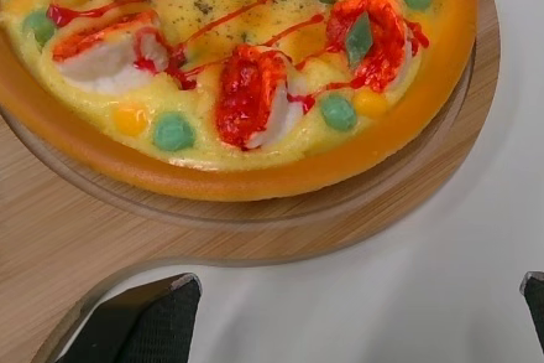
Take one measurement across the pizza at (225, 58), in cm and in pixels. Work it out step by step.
True size ~ 13.4 cm
Endpoints: (20, 58), (467, 58)
Size in the image = 467 - 20 = 447 px
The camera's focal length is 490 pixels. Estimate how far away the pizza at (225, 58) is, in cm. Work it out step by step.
Distance from the camera = focal length * true size / size in the image = 490 * 13.4 / 447 = 14.7 cm
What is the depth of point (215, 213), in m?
0.144
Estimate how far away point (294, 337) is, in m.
0.148
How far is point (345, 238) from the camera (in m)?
0.149
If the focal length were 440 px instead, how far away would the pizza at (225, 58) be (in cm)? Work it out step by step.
Distance from the camera = focal length * true size / size in the image = 440 * 13.4 / 447 = 13.2 cm
